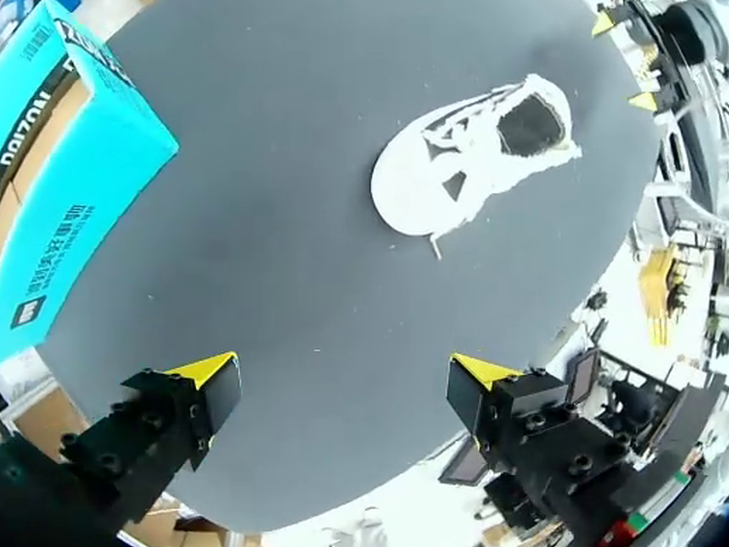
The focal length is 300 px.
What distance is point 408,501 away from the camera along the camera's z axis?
138.9 centimetres

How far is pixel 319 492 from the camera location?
32.7cm

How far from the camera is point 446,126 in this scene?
8.67 inches

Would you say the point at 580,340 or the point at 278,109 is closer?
the point at 278,109

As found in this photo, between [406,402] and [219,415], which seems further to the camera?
[406,402]

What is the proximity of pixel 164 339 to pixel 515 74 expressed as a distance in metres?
0.518

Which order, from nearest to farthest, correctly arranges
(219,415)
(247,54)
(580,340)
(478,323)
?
(219,415)
(247,54)
(478,323)
(580,340)

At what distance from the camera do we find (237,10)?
20.9 cm

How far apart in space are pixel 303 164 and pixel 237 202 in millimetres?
71

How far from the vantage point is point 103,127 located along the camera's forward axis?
11.8 centimetres

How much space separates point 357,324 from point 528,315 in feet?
0.711

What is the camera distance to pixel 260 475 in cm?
30.7

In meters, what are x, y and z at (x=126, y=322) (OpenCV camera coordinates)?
(-0.258, 0.059, 0.246)

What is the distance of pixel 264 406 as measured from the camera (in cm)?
29.0

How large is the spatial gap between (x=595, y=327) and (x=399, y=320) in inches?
71.16

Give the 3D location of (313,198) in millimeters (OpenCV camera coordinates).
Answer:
(-46, -69, 264)

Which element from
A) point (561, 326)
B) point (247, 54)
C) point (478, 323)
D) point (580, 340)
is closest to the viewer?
point (247, 54)

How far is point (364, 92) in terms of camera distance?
0.833ft

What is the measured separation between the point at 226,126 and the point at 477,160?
0.745ft

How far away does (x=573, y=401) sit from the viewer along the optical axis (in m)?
0.962

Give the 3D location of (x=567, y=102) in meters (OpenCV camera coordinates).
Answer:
(0.297, -0.235, 0.299)

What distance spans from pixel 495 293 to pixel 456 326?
60 millimetres

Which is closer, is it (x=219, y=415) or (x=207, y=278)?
(x=219, y=415)
